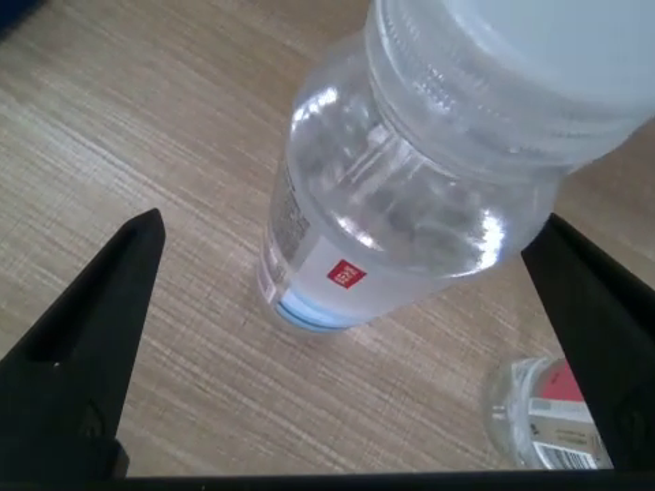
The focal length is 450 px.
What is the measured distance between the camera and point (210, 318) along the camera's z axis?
22.7cm

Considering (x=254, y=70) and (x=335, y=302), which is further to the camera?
(x=254, y=70)

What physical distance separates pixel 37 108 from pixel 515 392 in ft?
0.958

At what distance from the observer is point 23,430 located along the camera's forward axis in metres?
0.062

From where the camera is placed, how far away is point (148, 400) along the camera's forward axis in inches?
8.26

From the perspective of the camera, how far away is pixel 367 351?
0.790ft

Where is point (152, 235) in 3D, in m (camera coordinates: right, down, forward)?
(-0.044, -0.003, 0.108)

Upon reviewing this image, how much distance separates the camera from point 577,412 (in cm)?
17.7

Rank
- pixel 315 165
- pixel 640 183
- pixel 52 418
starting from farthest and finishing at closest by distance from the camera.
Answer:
pixel 640 183, pixel 315 165, pixel 52 418

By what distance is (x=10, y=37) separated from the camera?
24.0cm

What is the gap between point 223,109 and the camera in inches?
10.17

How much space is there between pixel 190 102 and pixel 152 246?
6.80 inches

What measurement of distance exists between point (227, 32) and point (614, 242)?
11.11 inches

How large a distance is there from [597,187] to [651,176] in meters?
0.046

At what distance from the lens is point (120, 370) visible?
0.088m

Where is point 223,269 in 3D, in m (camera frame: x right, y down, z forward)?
(-0.056, 0.013, 0.235)

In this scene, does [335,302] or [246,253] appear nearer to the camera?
[335,302]

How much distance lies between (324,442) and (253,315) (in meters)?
0.073

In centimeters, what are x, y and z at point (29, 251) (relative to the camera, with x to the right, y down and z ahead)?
(-15.1, 0.3, 21.5)

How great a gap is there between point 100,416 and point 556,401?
18.2 centimetres

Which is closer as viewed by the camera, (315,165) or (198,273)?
(315,165)

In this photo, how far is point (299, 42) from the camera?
0.918 feet

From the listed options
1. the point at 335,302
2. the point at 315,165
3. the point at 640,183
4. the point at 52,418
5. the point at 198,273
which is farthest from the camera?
the point at 640,183
